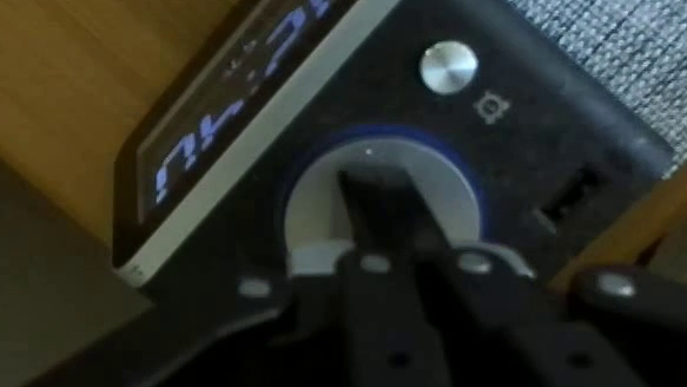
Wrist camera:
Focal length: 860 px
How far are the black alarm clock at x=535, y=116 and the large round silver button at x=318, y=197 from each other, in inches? Looks like 1.8 in.
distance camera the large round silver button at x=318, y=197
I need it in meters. It's about 0.174 m away.
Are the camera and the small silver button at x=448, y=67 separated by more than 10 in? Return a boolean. false
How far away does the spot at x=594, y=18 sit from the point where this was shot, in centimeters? Maybe 22.9 cm.
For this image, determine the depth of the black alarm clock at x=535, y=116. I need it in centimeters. Somewhere near 17.3 cm.
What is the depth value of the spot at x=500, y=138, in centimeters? 17.3 cm.
